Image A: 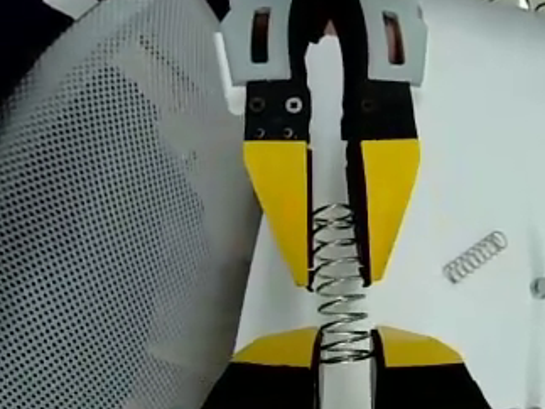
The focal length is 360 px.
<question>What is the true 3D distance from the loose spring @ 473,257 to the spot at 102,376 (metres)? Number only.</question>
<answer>0.258</answer>
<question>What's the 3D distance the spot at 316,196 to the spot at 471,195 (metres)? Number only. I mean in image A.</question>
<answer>0.123</answer>
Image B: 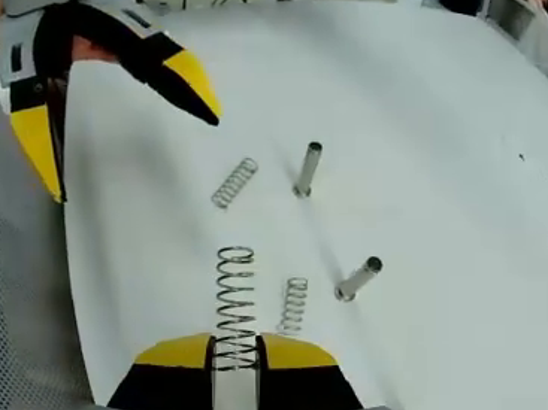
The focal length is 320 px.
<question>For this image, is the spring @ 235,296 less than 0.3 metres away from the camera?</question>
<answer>yep</answer>
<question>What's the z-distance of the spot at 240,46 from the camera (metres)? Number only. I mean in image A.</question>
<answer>0.118</answer>
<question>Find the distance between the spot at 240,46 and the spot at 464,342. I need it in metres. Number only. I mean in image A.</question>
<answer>0.215</answer>
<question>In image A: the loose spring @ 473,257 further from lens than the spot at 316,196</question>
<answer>nope</answer>
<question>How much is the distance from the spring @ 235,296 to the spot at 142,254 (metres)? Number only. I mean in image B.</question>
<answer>0.080</answer>
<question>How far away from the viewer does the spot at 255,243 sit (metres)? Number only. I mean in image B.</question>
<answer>0.251</answer>
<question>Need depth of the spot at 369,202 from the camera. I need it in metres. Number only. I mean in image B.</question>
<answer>0.290</answer>
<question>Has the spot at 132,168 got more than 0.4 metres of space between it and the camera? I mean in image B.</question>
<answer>nope</answer>
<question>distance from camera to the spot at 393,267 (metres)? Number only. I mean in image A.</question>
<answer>0.232</answer>
